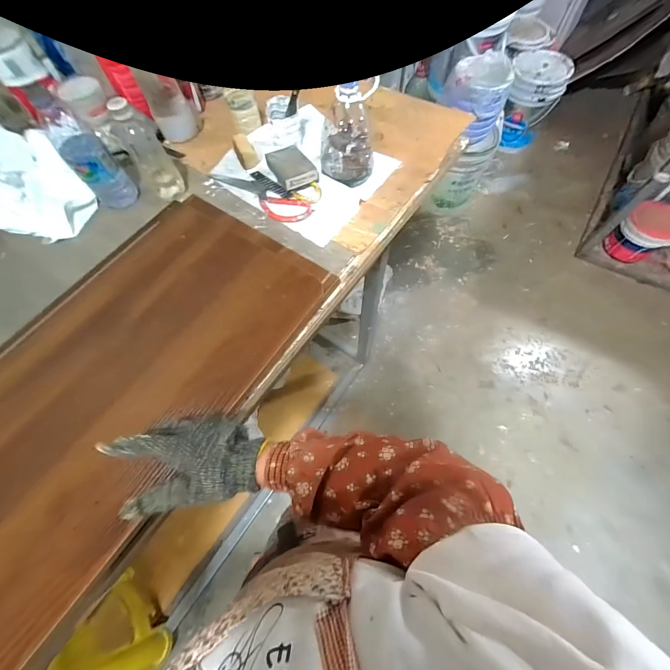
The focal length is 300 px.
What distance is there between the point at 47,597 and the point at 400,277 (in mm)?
1416

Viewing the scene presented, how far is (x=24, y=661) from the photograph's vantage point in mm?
300

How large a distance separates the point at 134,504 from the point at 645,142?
2.59m

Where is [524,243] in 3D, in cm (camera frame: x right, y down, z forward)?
(96.4, -46.8, 153.5)

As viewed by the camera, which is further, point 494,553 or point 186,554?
point 186,554

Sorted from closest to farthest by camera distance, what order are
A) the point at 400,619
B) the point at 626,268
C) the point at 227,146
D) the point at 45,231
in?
the point at 400,619, the point at 45,231, the point at 227,146, the point at 626,268

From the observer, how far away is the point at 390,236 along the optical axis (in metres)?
0.56

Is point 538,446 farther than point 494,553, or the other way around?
point 538,446

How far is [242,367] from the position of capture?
41.4 cm

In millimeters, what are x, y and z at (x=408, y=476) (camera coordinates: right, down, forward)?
(63, 121, 260)

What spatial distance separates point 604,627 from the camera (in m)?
0.12

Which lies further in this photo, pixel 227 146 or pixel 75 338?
pixel 227 146

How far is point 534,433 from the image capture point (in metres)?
1.19

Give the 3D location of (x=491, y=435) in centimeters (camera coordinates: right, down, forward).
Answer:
(63.1, 40.6, 121.6)

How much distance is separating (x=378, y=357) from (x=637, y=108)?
215.0 cm

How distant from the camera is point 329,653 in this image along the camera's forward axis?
16.3 cm

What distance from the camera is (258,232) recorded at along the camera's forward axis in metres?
0.53

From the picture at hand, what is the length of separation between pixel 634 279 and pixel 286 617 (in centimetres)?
189.8

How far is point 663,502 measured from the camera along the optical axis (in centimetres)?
105.6

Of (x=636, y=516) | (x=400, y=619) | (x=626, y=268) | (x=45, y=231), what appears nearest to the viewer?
(x=400, y=619)

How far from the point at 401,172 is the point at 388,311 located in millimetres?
873

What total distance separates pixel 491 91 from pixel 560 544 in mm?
1634

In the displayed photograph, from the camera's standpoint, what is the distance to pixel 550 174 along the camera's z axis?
5.653ft
